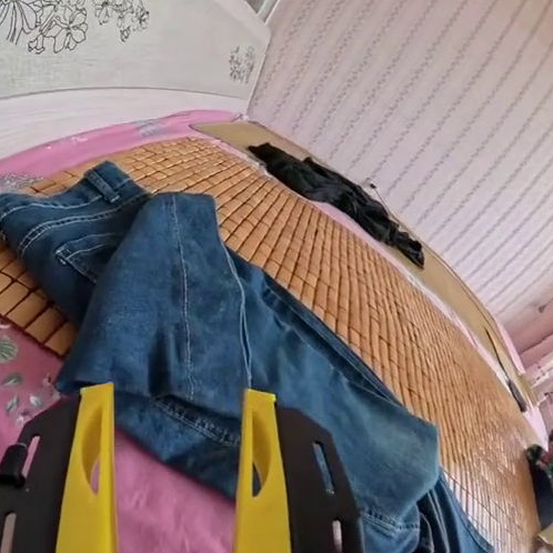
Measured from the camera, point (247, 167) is 33in away.
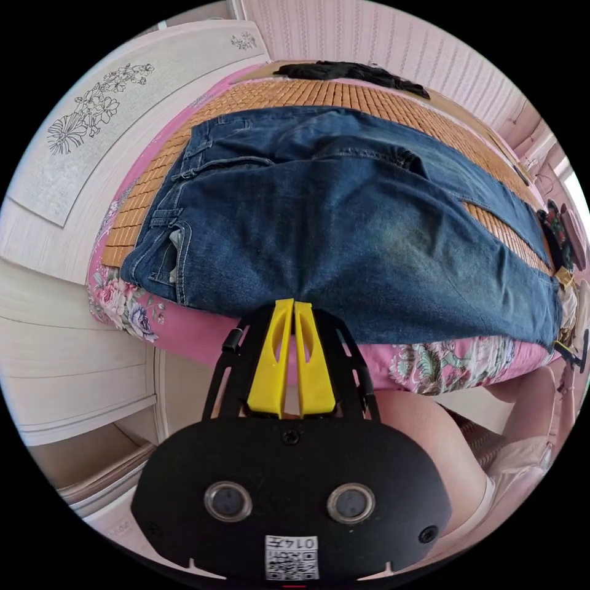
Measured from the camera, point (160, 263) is 6in away.
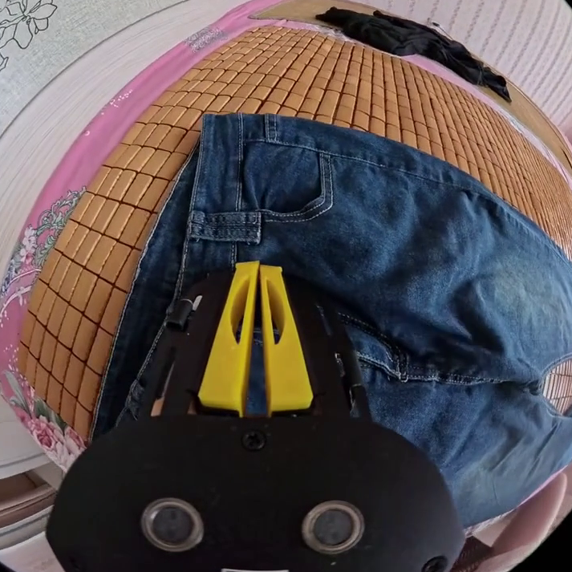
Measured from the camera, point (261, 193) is 6in away.
